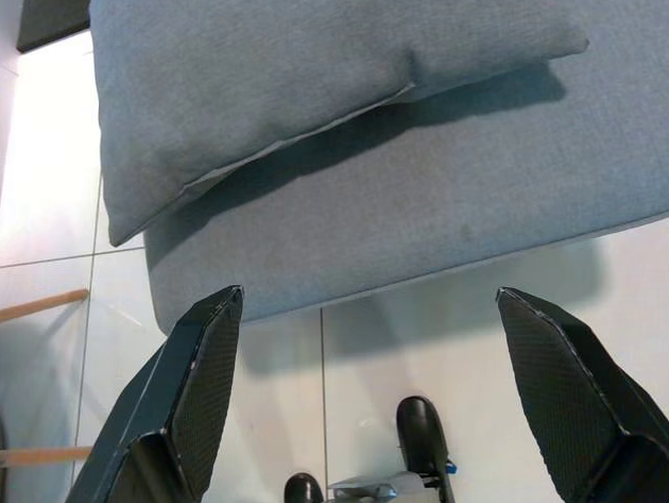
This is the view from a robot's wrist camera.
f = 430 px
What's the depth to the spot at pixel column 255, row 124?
The z-distance from the camera to the spot at pixel column 255, row 124 is 33.0 centimeters.
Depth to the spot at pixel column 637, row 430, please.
Relative to the camera, the spot at pixel column 637, row 430 sits at a depth of 6.5 centimeters.
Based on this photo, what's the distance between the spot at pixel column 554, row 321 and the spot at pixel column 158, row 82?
Measured in 3D, the distance from the spot at pixel column 554, row 321 to the spot at pixel column 158, row 82 is 34.9 centimeters.
